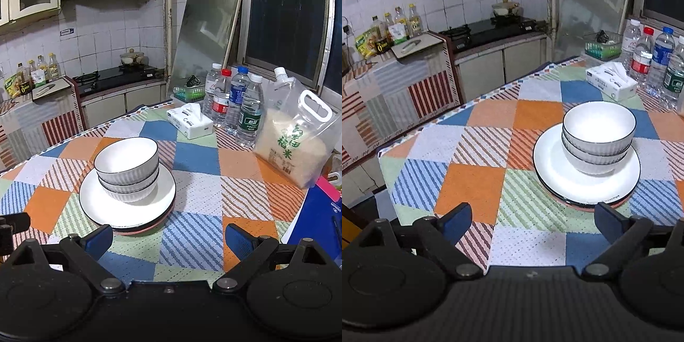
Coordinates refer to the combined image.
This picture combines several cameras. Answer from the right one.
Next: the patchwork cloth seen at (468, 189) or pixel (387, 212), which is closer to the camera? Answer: the patchwork cloth seen at (468, 189)
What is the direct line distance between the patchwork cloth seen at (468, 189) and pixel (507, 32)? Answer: roughly 4.2 feet
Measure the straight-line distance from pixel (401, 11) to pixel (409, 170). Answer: roughly 4.2 feet
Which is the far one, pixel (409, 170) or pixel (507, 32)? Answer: pixel (507, 32)
